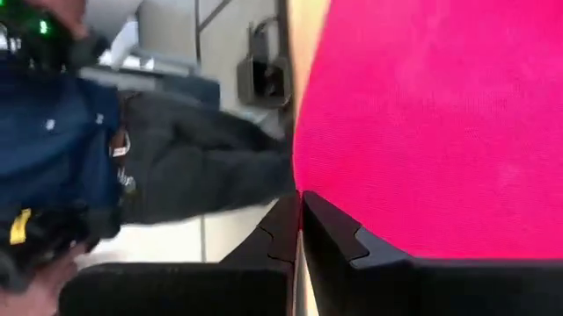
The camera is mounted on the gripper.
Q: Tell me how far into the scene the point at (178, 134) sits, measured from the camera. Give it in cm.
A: 70.6
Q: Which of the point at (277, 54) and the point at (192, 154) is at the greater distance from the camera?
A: point at (192, 154)
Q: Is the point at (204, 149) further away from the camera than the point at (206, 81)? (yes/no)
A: No.
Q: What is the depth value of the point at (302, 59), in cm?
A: 28.2
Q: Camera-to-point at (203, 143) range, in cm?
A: 74.5
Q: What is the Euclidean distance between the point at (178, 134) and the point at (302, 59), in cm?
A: 50.6
